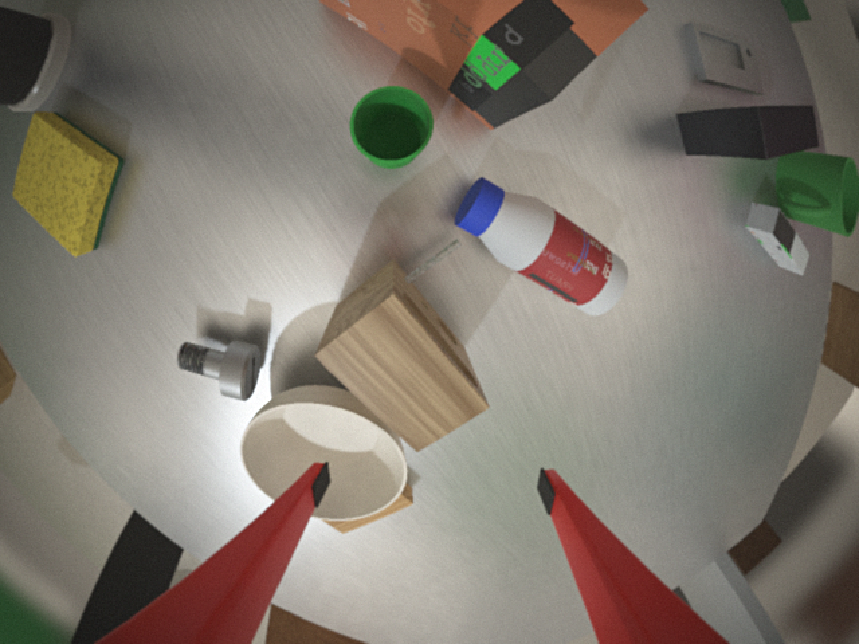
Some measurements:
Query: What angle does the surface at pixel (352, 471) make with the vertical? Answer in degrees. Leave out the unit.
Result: 43
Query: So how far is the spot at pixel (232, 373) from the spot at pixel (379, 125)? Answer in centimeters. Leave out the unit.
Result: 17
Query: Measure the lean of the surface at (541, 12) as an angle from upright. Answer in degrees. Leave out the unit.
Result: 90
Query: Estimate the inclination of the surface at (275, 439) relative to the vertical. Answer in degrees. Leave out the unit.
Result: 41
